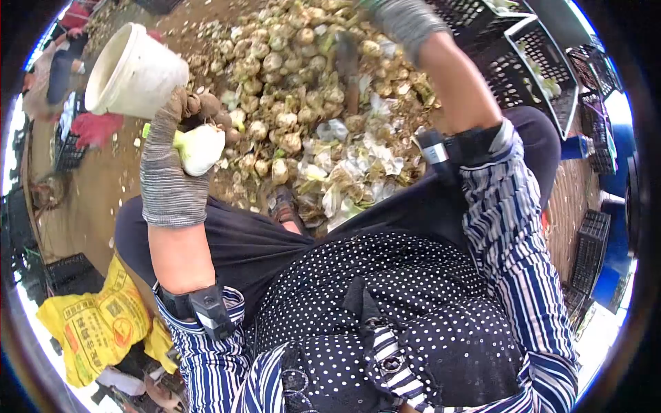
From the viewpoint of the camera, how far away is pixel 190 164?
156mm

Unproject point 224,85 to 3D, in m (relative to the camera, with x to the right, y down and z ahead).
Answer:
(-0.307, -0.394, 0.558)

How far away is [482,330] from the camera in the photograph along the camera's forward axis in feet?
0.333

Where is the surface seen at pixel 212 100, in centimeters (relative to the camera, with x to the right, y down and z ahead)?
(-9.7, -9.5, 15.6)

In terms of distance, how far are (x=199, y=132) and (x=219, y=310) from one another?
16.6 cm

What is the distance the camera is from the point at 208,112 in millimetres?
158

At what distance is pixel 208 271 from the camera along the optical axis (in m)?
0.212

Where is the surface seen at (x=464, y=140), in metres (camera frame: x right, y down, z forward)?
(0.150, -0.068, 0.174)

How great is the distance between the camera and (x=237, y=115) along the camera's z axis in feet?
1.743

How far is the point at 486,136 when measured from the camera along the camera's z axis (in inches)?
5.77

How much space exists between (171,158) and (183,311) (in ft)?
0.543

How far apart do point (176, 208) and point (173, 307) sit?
11.6 cm

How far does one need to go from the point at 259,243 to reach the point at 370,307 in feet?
0.583

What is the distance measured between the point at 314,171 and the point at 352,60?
11.89 inches

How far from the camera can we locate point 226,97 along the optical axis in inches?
22.15

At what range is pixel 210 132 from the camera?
15.9 cm

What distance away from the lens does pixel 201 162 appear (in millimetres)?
159
